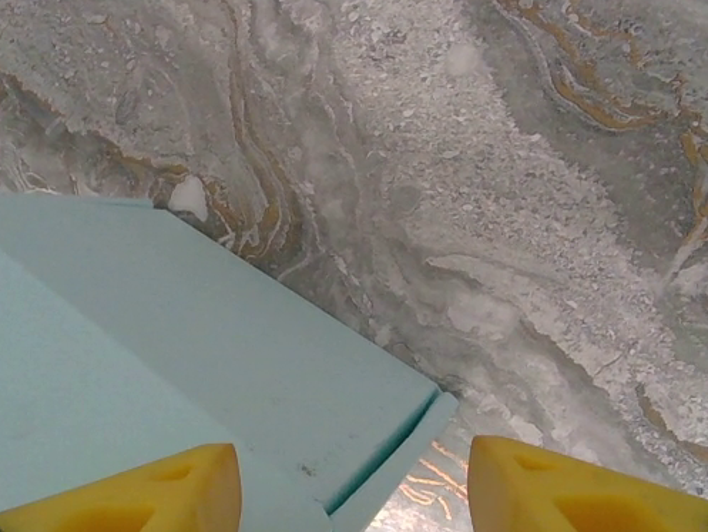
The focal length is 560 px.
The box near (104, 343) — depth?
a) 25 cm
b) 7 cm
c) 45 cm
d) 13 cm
d)
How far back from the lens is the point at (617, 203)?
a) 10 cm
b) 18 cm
b)
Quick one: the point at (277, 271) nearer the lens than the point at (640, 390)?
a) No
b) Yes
a)
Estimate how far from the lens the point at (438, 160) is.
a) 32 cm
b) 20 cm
b)
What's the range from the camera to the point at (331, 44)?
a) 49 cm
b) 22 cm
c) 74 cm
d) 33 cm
b)
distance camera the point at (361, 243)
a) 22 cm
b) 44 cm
a)
